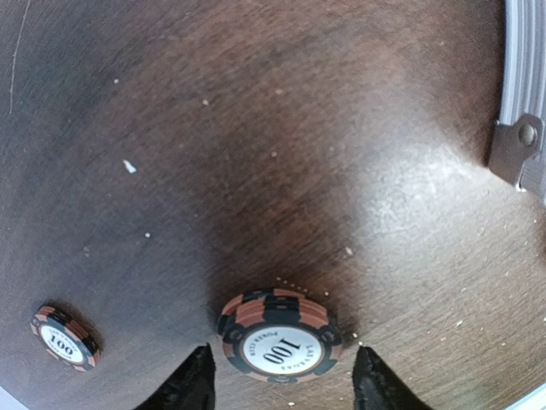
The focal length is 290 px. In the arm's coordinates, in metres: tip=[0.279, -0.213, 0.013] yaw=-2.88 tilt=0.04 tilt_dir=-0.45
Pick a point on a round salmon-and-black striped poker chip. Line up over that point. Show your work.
Round salmon-and-black striped poker chip: at (281, 337)
Spot straight below the gripper: (283, 362)
Gap right in the picture ≈ 0.000 m
Gap up in the picture ≈ 0.019 m
Picture right, in the arm's axes = (cos(yaw), sin(yaw)) = (cos(-2.88), sin(-2.88)) = (-0.966, -0.259)
Picture up, in the arm's axes = (-sin(yaw), cos(yaw)) = (0.259, -0.966)
Move = gap right × picture right + gap up × picture up = 0.000 × (-0.966, -0.259) + 0.019 × (0.259, -0.966) = (0.005, -0.018) m
Goal = tip + move = (0.279, -0.213) + (0.005, -0.018) = (0.284, -0.231) m
Length of the move = √(0.005² + (-0.018)²) = 0.019 m
Lined up to begin with (within 0.02 m)? 0.019 < 0.02, so yes
